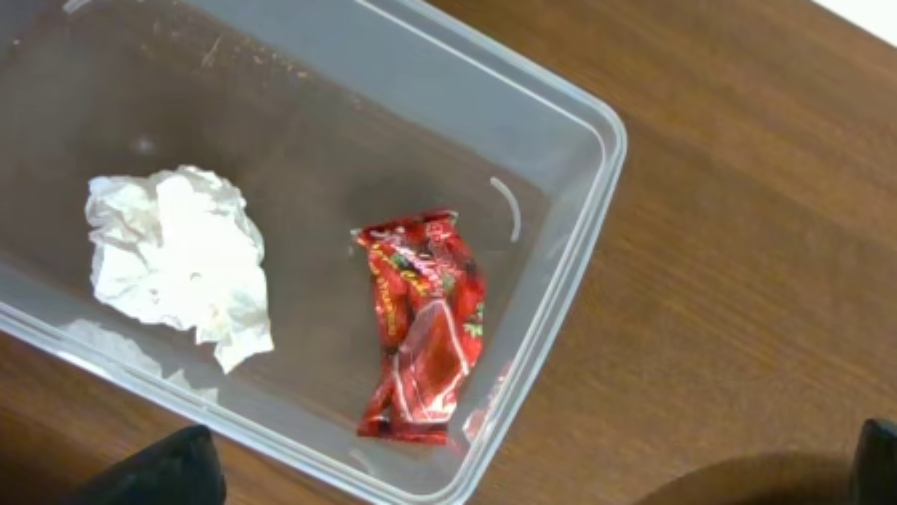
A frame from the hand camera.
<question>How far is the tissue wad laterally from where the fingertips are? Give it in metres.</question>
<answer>Around 0.167 m to the left.</answer>
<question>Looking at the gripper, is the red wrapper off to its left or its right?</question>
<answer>Going by the photo, left.</answer>
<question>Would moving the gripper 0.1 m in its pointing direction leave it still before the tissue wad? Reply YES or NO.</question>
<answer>YES</answer>
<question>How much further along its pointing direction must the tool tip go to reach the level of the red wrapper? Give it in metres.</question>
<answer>Estimated 0.207 m.</answer>
